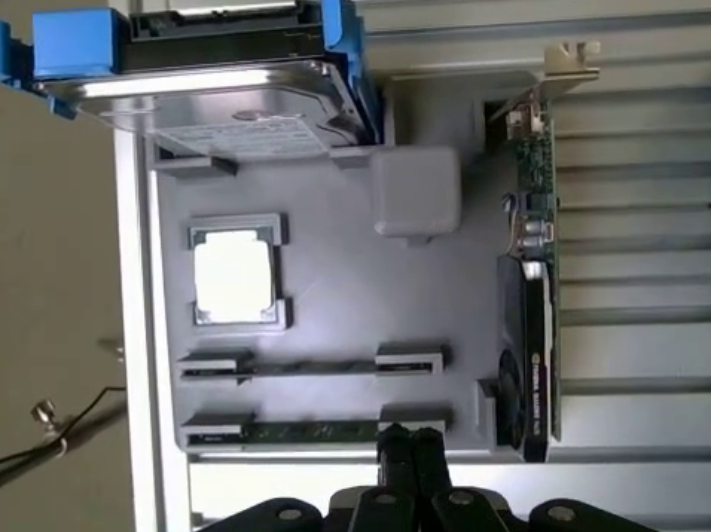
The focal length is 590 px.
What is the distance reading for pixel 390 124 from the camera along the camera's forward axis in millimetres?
289

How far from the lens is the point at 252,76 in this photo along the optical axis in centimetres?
18.7

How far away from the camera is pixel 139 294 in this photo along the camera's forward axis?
35.1cm

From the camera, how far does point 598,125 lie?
319 mm

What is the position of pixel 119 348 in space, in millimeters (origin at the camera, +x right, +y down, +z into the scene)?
(-501, 176, 1242)

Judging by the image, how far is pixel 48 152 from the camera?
1.272 m

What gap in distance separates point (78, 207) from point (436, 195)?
124.4 centimetres

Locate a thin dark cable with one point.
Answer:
(14, 456)

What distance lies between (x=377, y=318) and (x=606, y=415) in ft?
0.456

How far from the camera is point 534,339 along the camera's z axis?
247 millimetres

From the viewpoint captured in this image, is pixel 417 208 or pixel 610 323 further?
pixel 610 323

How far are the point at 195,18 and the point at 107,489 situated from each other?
130.6cm

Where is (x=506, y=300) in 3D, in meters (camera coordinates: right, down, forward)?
(0.071, 0.016, 0.273)

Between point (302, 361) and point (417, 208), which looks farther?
point (302, 361)

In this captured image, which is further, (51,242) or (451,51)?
(51,242)

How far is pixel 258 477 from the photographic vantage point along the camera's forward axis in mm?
344

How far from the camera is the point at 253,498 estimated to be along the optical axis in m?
0.344

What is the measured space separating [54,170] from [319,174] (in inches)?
44.85
